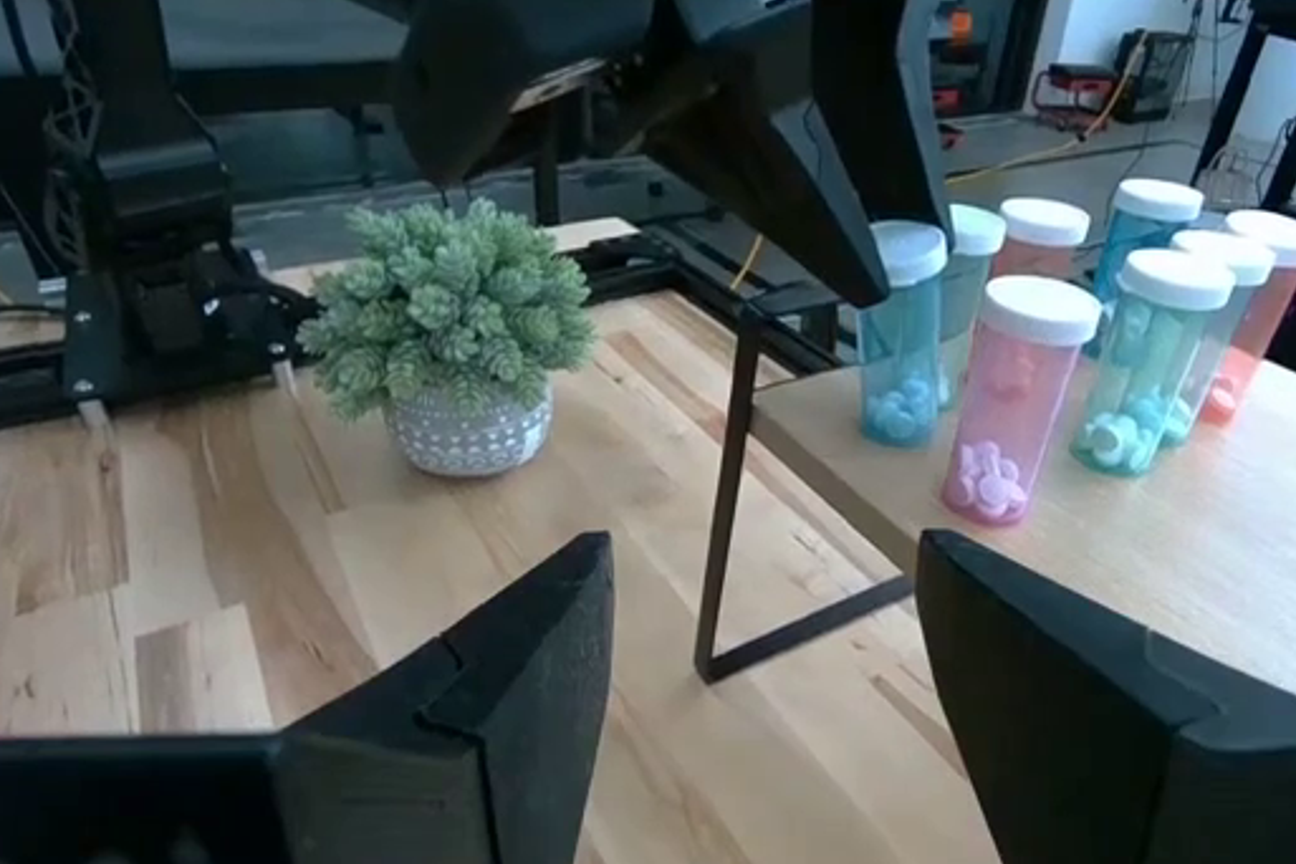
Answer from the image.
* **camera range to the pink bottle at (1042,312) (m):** 0.182
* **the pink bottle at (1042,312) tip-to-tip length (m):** 0.064
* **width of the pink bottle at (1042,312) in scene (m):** 0.022
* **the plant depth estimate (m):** 0.390
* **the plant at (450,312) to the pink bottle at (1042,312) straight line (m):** 0.286
